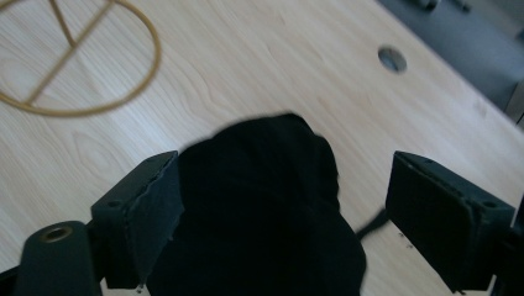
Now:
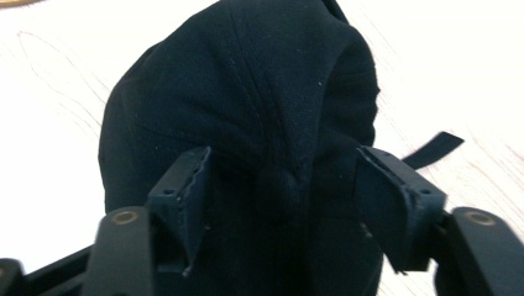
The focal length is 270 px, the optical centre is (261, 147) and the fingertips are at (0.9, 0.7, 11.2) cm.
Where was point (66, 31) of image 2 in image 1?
[112, 134]
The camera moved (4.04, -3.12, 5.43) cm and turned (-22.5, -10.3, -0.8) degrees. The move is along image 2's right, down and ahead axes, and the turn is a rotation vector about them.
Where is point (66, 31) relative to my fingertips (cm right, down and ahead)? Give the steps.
In image 1: (112, 134)
Lens distortion: small
With the camera's turn undone = (112, 134) rotated by (22.5, 10.3, 0.8) degrees = (160, 23)
Parallax in x = 160 - 66 = 94 px
Pixels from centre = 160 - 261 = -101 px
Depth = (focal length × move right - pixels from centre × move ahead) / parallax = (270 × 4.04 - (-101) × 5.43) / 94 = (1090.8 - (-548.43)) / 94 = 1639.23 / 94 = 17.4 cm
Right of the camera ≈ -12.8 cm
Down from the camera ≈ -7.6 cm
Offset = (right, down, depth) - fingertips = (-12.8, -7.6, 17.4) - (0.9, 0.7, 11.2) = (-13.7, -8.3, 6.2) cm
Between the fingers? no
